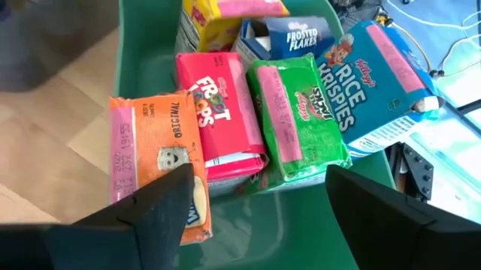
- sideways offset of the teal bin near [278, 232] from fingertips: Right by 0.03m
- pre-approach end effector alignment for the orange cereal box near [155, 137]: Left by 0.05m, then up by 0.01m
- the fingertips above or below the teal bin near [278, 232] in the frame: Above
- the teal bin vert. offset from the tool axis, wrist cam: Down by 0.13m
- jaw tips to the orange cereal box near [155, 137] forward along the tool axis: 0.01m
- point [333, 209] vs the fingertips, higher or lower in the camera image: Lower
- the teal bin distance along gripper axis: 0.11m
